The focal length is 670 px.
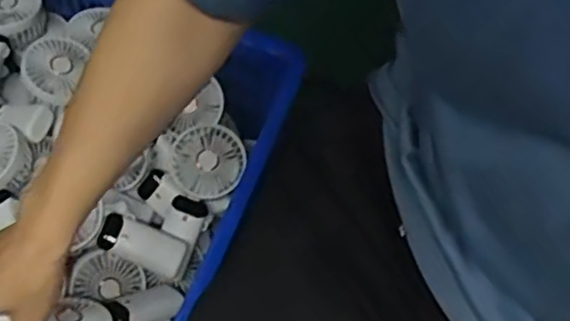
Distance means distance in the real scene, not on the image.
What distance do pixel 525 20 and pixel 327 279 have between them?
26.4cm

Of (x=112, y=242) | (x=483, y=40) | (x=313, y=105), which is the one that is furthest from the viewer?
(x=313, y=105)

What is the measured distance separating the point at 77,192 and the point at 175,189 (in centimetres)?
34.5

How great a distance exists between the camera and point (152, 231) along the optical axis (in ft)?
2.480

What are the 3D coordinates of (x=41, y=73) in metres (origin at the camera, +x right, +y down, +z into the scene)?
(-0.294, -0.106, 0.776)

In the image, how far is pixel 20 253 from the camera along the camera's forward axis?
1.625ft

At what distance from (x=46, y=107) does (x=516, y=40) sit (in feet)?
1.922

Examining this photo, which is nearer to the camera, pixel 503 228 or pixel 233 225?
pixel 503 228

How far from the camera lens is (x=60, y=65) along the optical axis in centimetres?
77.4

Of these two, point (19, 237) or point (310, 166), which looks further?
point (310, 166)

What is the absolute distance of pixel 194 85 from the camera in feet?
1.574

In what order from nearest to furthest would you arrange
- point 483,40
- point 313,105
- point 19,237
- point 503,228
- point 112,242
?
1. point 483,40
2. point 503,228
3. point 19,237
4. point 112,242
5. point 313,105

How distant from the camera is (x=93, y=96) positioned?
0.453 meters

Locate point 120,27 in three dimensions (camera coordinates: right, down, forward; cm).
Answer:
(-11.0, -8.8, 44.0)

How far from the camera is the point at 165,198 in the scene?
2.681 ft

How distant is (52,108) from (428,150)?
0.496 metres

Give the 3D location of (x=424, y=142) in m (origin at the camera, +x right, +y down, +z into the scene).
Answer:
(0.083, -0.010, 0.441)

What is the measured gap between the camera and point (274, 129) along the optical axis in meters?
0.799

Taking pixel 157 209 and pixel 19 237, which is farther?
pixel 157 209

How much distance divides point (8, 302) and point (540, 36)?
411 millimetres

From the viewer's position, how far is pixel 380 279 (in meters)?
0.507

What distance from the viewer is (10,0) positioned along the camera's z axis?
2.900 ft

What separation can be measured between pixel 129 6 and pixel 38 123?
1.241ft
